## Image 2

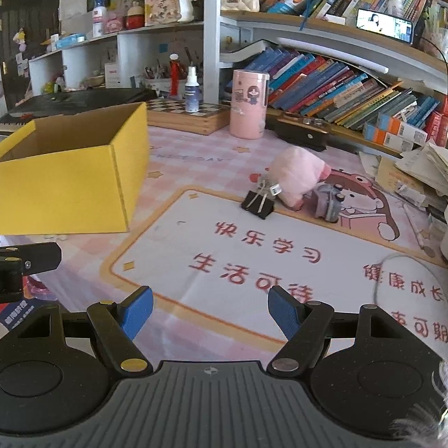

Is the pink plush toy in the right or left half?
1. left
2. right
2
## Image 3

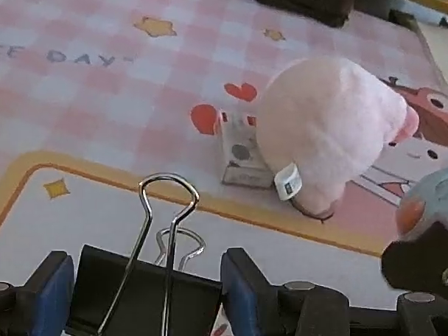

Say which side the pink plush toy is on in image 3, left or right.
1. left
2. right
2
